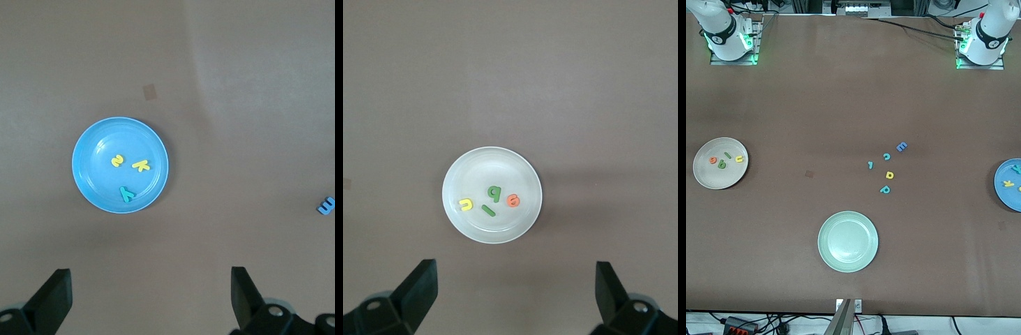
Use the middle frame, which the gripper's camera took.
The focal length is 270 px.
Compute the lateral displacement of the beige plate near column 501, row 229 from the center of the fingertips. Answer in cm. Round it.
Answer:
6 cm to the left
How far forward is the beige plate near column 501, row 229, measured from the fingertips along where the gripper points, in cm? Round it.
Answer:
39 cm
